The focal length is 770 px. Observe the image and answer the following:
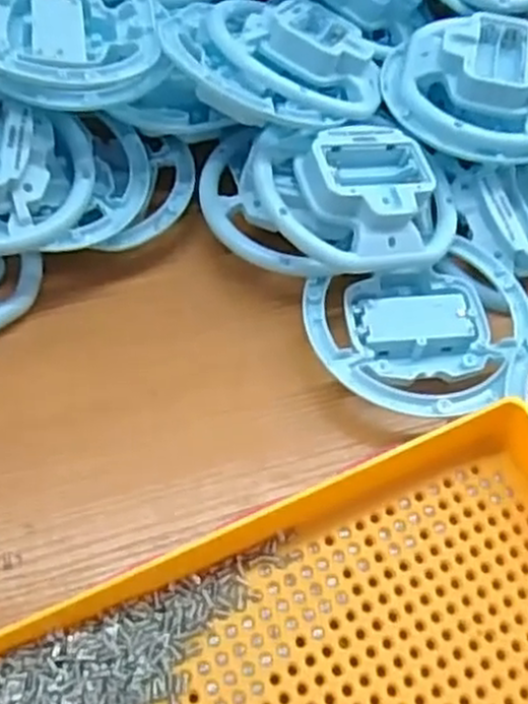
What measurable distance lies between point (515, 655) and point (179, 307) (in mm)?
211

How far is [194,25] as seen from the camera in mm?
386

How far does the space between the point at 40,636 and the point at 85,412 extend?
4.30 inches

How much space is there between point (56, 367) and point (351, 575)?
0.163m

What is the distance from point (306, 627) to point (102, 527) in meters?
0.094

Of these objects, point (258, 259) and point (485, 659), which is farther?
point (258, 259)

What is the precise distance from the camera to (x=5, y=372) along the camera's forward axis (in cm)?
35.6

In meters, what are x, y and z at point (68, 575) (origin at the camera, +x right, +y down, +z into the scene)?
(-0.078, 0.089, 0.310)

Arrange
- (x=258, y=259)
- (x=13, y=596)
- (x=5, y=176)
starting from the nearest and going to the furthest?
1. (x=13, y=596)
2. (x=5, y=176)
3. (x=258, y=259)

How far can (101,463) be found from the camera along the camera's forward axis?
341 millimetres

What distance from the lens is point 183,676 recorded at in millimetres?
275

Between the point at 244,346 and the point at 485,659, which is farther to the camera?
the point at 244,346

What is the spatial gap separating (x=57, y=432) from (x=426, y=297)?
0.186 meters

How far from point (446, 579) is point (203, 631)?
9.4 cm

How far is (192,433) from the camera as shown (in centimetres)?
35.8

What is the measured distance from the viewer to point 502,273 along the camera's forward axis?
38.2 centimetres

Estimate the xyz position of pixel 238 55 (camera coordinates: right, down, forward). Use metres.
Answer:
(-0.013, -0.144, 0.370)

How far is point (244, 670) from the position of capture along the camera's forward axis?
27.8 cm

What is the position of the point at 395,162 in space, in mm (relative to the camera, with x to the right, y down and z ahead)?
(65, -94, 383)

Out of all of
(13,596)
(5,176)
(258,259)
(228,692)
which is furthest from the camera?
(258,259)

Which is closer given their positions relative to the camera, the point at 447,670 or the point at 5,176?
the point at 447,670

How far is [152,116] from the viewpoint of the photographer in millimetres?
388

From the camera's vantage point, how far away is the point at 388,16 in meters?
0.445
